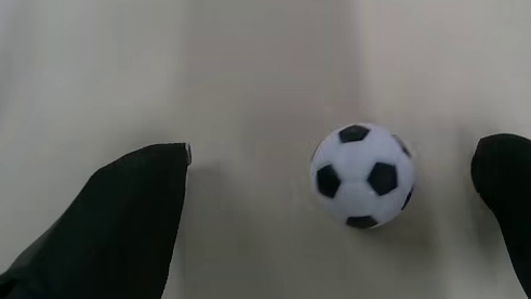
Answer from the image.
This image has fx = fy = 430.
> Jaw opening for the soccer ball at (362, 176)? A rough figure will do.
roughly 2 cm
